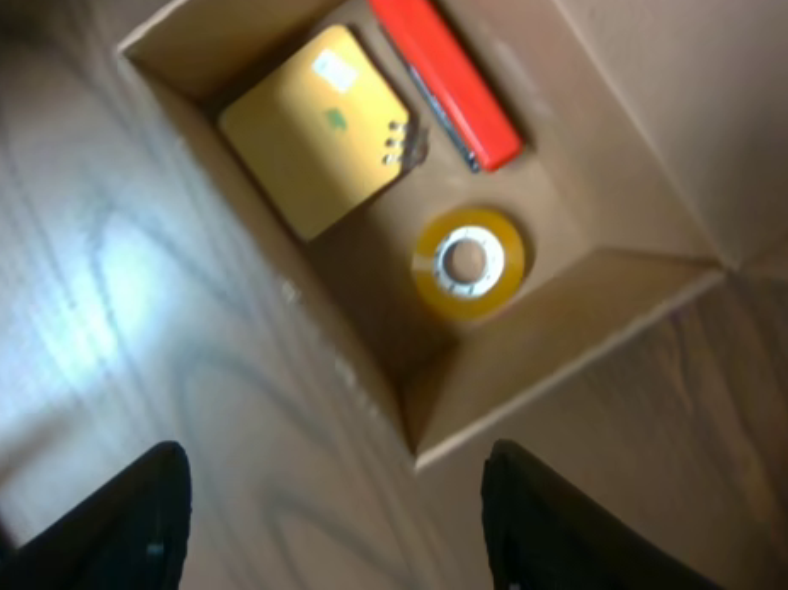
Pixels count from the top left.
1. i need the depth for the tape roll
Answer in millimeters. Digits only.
280
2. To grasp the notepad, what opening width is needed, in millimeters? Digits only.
81
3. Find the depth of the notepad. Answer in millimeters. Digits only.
279
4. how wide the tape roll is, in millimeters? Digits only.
56
